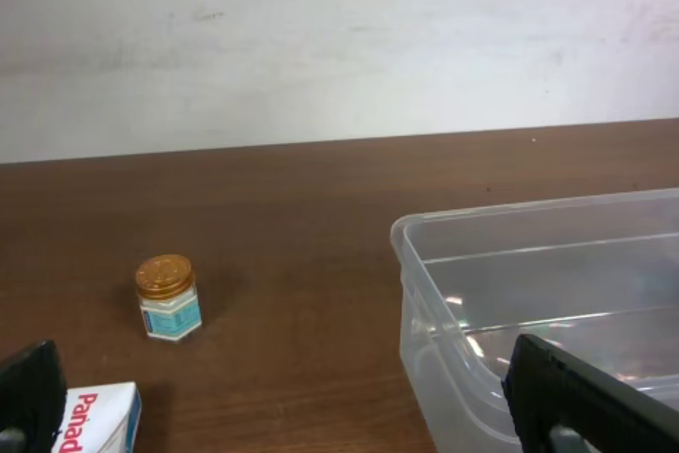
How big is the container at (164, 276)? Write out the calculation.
Real size ≈ 6.0 cm
Opposite edges: (161, 255), (174, 340)
Size in pixels = √((174 - 161)² + (340 - 255)²) = 86 px
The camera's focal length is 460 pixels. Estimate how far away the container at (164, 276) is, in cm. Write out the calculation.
Depth = focal length × real size / size in pixels = 460 × 6.0 / 86 = 32.1 cm
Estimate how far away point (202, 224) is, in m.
0.459
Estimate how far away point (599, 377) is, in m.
0.073
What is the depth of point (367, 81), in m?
0.600
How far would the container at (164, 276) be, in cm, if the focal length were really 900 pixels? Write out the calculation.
Depth = focal length × real size / size in pixels = 900 × 6.0 / 86 = 62.8 cm
